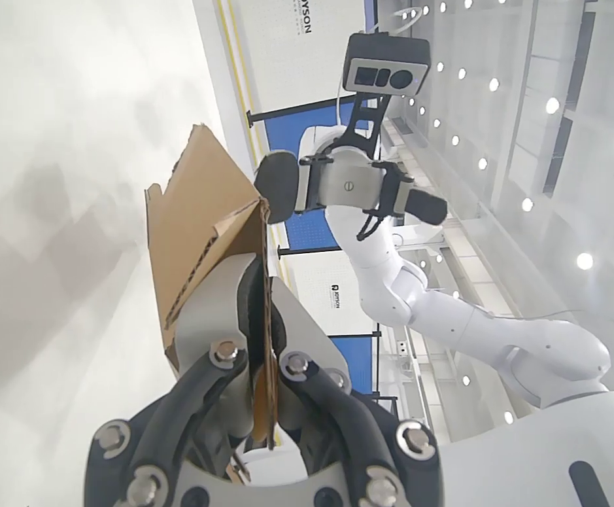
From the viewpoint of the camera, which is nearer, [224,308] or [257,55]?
[224,308]

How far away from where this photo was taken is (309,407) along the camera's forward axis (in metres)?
0.078

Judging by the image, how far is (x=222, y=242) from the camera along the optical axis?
11.2 centimetres

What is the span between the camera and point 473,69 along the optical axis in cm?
578.5

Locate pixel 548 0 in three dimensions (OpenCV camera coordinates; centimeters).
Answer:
(306.4, -319.9, 421.1)

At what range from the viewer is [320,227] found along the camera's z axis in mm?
3508

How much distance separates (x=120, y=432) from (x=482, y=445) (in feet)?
1.587

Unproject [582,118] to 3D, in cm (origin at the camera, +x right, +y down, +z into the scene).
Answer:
(332.9, -163.3, 408.1)

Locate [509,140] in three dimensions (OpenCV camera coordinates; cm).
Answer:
(312.7, -173.8, 528.3)

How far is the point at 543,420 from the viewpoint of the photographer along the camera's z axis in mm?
393

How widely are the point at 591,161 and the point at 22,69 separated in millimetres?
5365

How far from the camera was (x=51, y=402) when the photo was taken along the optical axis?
0.180 meters

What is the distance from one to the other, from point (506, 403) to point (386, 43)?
5641mm

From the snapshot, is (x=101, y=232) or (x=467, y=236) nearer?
(x=101, y=232)

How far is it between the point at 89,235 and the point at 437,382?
6234 millimetres

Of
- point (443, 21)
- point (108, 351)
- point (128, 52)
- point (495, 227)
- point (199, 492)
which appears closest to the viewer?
point (199, 492)

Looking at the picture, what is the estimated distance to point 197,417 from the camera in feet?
0.229

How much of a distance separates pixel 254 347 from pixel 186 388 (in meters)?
0.040

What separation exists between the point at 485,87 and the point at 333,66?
4.208 m

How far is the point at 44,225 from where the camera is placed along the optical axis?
19.2 cm

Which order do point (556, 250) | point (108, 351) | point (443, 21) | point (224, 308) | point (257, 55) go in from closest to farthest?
point (224, 308) → point (108, 351) → point (257, 55) → point (556, 250) → point (443, 21)

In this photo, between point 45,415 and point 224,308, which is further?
point 45,415

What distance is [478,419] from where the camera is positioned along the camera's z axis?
15.786 ft
